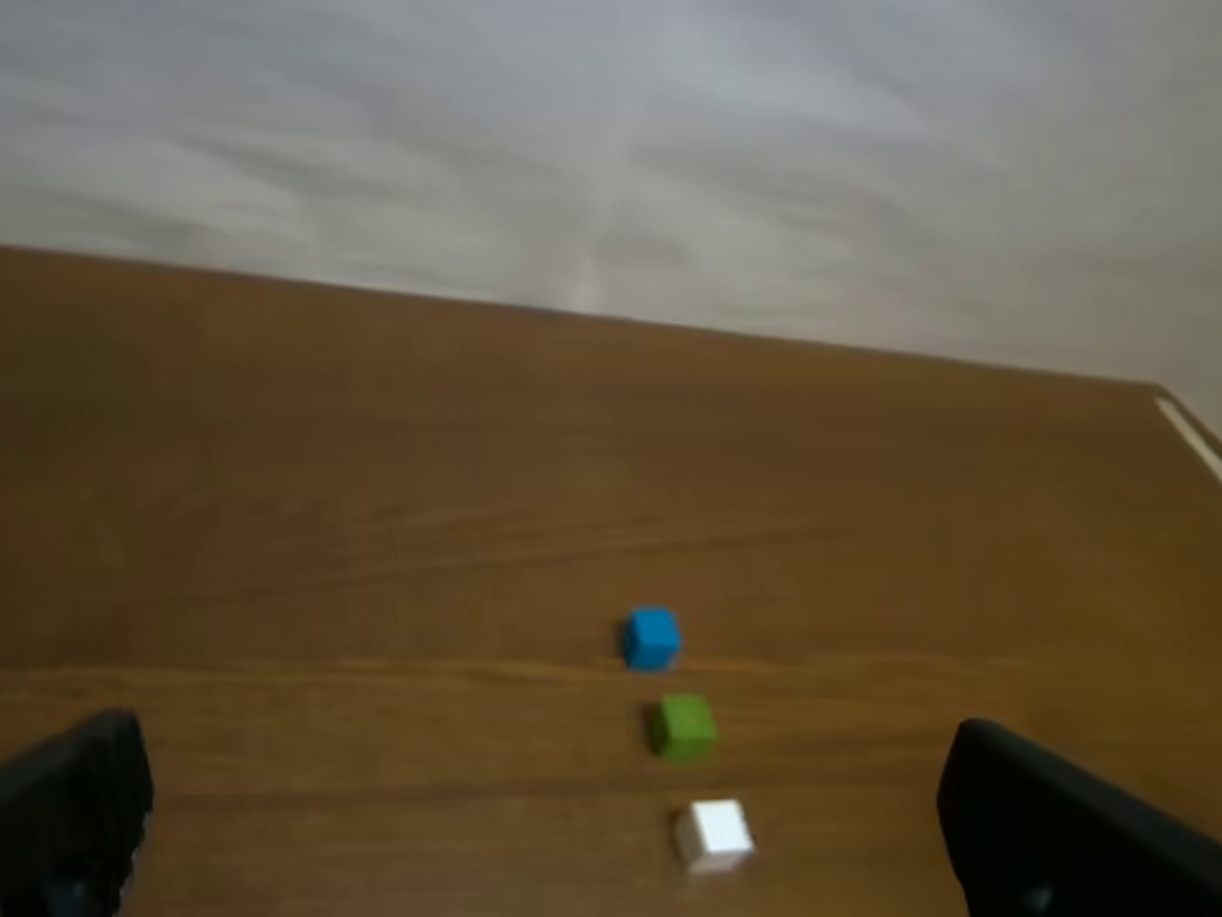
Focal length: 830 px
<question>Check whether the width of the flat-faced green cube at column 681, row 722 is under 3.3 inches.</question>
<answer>yes</answer>
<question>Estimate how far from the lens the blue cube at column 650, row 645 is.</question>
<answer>19.7 inches</answer>
